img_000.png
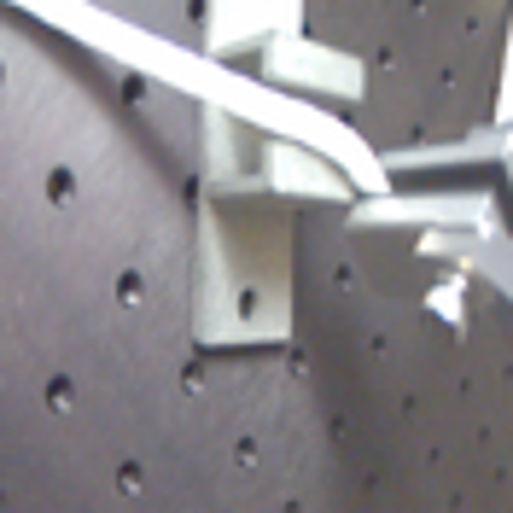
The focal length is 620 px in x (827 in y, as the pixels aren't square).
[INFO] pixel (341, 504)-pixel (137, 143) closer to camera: Pixel (137, 143).
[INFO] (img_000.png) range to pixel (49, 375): 129 millimetres.
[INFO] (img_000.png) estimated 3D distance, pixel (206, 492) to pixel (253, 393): 24 millimetres.
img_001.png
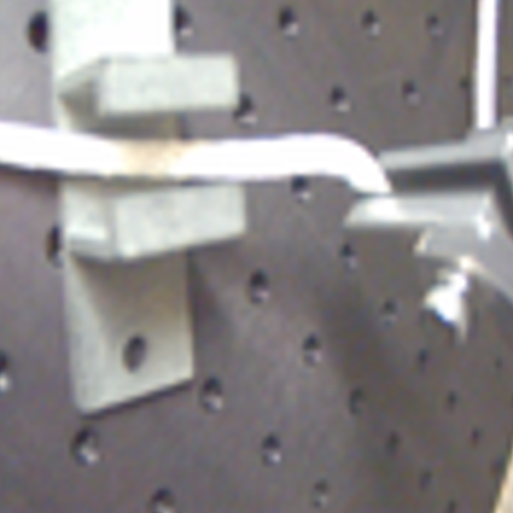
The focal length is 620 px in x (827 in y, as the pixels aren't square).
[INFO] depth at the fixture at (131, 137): 130 millimetres.
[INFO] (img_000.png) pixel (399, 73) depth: 195 millimetres.
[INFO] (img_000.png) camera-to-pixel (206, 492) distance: 156 millimetres.
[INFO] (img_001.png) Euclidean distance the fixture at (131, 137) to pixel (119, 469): 58 millimetres.
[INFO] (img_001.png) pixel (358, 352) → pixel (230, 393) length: 49 millimetres.
